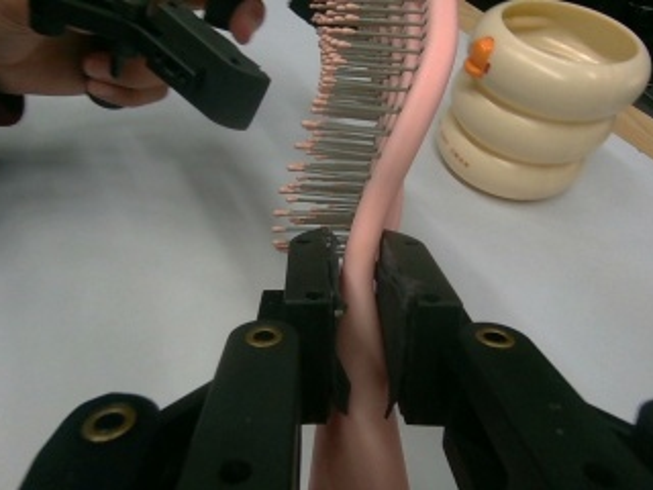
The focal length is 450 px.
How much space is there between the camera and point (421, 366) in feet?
0.252

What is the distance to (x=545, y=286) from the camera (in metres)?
0.267

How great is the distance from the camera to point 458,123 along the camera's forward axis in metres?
0.299

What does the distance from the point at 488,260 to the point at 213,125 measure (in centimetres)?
21.6

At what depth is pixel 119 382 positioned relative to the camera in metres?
0.204

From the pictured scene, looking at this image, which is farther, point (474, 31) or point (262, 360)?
point (474, 31)

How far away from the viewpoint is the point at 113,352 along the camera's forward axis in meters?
0.213

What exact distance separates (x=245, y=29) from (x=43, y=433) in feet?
0.686

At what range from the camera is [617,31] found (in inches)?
10.75

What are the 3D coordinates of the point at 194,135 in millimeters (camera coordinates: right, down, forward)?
(-96, -80, 321)

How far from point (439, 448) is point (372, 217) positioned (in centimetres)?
15.5

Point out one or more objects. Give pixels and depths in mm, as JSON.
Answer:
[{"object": "pink hairbrush", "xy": [388, 172], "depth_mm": 89}]

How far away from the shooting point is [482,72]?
0.259 m

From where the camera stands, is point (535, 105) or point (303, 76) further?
point (303, 76)

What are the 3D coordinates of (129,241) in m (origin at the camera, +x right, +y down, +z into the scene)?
(-0.115, -0.002, 0.255)

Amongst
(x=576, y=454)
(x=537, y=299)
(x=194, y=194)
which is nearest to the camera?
(x=576, y=454)

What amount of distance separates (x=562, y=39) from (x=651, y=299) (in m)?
0.176

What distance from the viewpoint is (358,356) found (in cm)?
9.0
